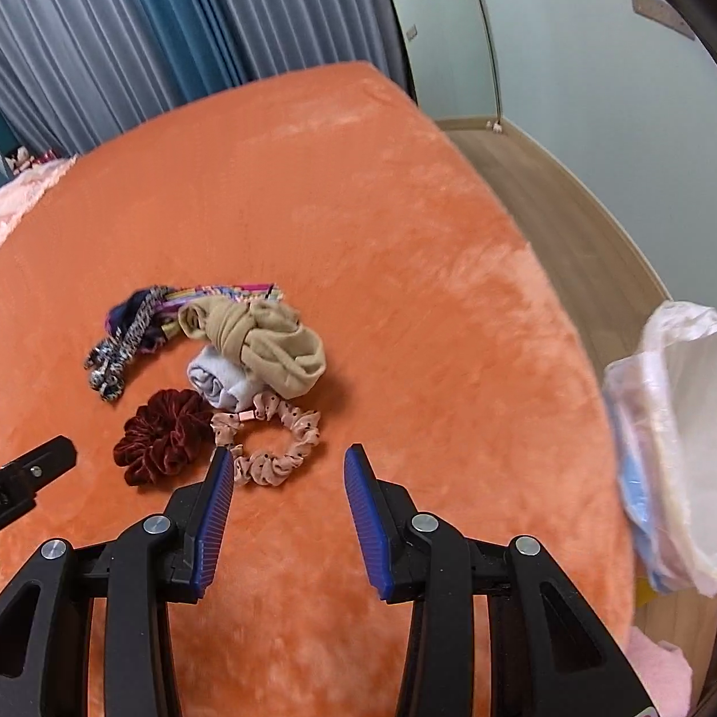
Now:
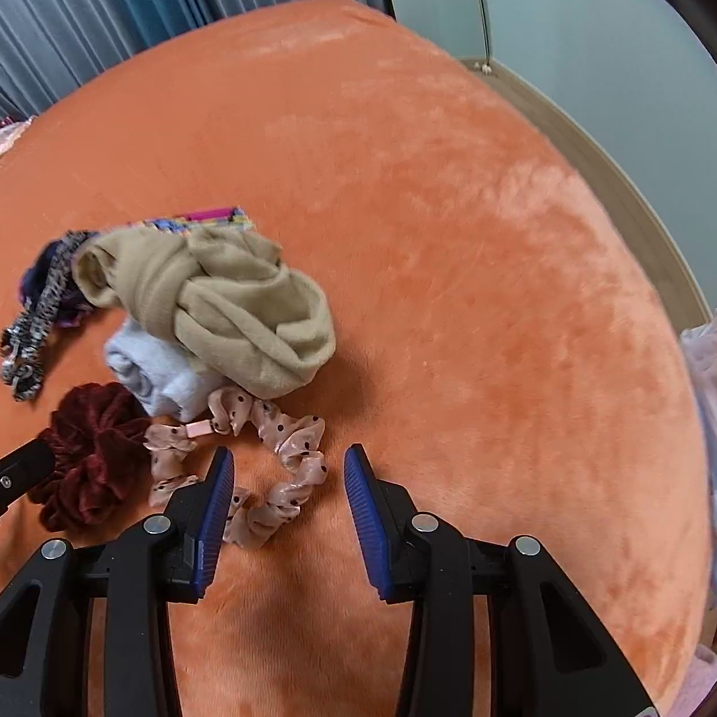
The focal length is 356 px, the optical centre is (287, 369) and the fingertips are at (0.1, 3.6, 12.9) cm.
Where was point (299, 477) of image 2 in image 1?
[303, 440]
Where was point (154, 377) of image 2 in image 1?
[224, 382]
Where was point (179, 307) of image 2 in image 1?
[244, 343]
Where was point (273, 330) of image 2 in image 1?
[294, 359]
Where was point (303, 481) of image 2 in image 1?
[305, 441]
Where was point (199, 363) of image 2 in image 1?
[252, 375]
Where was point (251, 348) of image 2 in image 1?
[282, 367]
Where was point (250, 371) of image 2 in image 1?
[280, 379]
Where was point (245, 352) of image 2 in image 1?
[279, 369]
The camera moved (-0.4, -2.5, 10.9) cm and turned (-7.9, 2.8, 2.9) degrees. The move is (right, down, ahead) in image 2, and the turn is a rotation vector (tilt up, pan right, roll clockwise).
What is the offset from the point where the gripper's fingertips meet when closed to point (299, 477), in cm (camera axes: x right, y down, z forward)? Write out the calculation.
Same point in image 1: (303, 440)
Lens distortion: small
With the camera's turn undone = (303, 440) rotated by (7.9, -2.8, -2.9) degrees = (288, 390)
Shift in y = 390 − 477 = -87 px
Pixels from centre = 390 − 369 = 21 px
Depth = (focal length × move down − pixels from centre × move ahead) / shift = (356 × (-2.5) − 21 × 10.9) / (-87) = (-890 − 228.9) / (-87) = -1118.9 / (-87) = 12.9 cm
Right of the camera ≈ 0.5 cm
Down from the camera ≈ 4.1 cm
Offset = (right, down, depth) − fingertips = (0.5, 4.1, 12.9) − (0.1, 3.6, 12.9) = (0.4, 0.5, 0.0) cm
Between the fingers? yes
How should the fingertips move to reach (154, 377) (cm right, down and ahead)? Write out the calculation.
Same point in image 1: (224, 382)
Lens distortion: too large to triangulate
Depth ≈ 13.5 cm
Right of the camera ≈ -5.3 cm
Down from the camera ≈ 0.3 cm
Offset = (right, down, depth) − fingertips = (-5.3, 0.3, 13.5) − (0.1, 3.6, 12.9) = (-5.4, -3.3, 0.6) cm
Between the fingers? no
